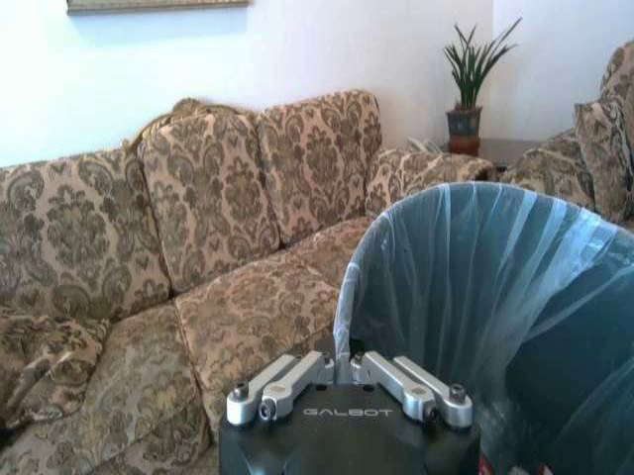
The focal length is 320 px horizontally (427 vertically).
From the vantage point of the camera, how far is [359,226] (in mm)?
1689

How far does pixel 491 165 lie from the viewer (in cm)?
147.9

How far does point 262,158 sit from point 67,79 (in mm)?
870

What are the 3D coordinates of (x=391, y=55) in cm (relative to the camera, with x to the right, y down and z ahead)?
(50.0, -97.7, 227.8)

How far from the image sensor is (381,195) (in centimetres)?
177.6

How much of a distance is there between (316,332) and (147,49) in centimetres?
131.1

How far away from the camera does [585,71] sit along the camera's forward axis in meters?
2.34

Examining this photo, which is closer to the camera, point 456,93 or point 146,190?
point 146,190

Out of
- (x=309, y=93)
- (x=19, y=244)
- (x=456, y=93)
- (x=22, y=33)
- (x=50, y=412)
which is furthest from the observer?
(x=456, y=93)

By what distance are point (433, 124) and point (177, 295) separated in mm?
2130

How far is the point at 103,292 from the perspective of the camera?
4.193 feet

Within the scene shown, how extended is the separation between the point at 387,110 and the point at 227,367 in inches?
72.59

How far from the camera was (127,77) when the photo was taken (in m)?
1.51

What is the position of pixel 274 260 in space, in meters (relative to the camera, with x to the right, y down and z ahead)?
(-0.222, 0.076, 1.548)

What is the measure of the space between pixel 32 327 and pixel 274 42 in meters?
1.50

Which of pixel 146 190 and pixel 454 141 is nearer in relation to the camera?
pixel 146 190

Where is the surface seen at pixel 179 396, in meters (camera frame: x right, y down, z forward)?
(-0.411, 0.342, 0.930)

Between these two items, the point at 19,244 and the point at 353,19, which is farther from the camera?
the point at 353,19

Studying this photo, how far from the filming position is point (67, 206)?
1.22m

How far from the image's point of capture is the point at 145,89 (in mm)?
1556

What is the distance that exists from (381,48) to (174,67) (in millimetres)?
1355

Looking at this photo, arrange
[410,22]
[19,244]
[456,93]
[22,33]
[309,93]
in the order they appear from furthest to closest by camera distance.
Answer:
[456,93]
[410,22]
[309,93]
[22,33]
[19,244]

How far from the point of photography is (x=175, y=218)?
4.674 feet
